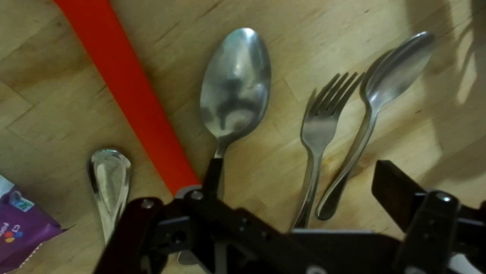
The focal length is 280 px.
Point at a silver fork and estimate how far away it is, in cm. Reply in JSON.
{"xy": [324, 107], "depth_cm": 19.1}
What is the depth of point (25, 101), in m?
0.145
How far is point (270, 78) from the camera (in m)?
0.163
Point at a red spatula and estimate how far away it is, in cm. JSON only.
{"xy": [90, 14], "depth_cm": 12.4}
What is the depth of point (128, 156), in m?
0.175
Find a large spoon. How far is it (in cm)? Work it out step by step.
Location: (235, 92)
Edge pixels: (200, 107), (262, 117)
Apparent size = √((262 - 200)² + (117 - 107)²) = 63 px
Physical size ≈ 3.7 cm
Depth = focal length · physical size / apparent size = 280 · 3.7 / 63 = 16.4 cm
